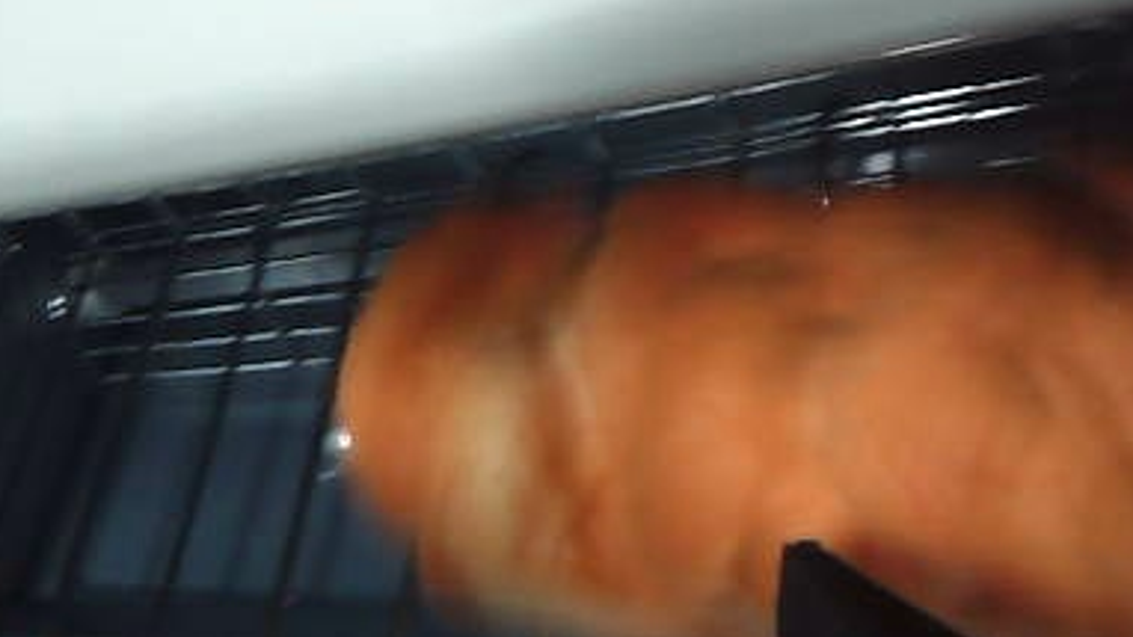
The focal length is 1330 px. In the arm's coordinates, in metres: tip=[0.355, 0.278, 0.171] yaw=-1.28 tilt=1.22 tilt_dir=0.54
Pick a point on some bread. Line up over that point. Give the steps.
Bread: pixel (805, 410)
Going straight down, the gripper lands at: (393, 592)
Offset right in the picture ≈ 0.037 m
Offset up in the picture ≈ 0.017 m
Picture right, in the arm's axes = (cos(yaw), sin(yaw)) = (cos(-1.28), sin(-1.28)) = (0.287, -0.958)
Picture up, in the arm's axes = (-sin(yaw), cos(yaw)) = (0.958, 0.287)
Move = offset right * picture right + offset up * picture up = 0.037 * (0.287, -0.958) + 0.017 * (0.958, 0.287) = (0.027, -0.031) m
Target = tip + move = (0.355, 0.278) + (0.027, -0.031) = (0.382, 0.247) m
Distance to move = sqrt(0.027^2 + (-0.031)^2) = 0.041 m
Lined up to begin with (within 0.02 m)? 0.041 >= 0.02, so no
